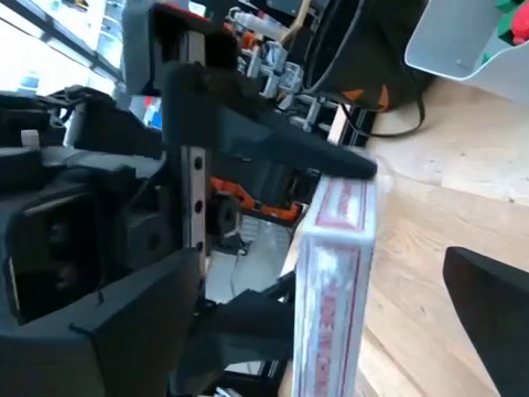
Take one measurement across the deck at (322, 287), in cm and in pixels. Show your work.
Real size ≈ 1.8 cm
Edge pixels: (295, 284), (366, 294)
Apparent size = √((366 - 295)² + (294 - 284)²) = 72 px
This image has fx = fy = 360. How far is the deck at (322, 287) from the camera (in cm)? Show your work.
Distance from the camera = focal length × real size / apparent size = 360 × 1.8 / 72 = 9.0 cm
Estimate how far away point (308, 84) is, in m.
0.524
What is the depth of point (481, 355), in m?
0.089
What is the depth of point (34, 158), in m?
0.126
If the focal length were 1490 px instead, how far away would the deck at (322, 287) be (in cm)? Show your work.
Distance from the camera = focal length × real size / apparent size = 1490 × 1.8 / 72 = 37.2 cm
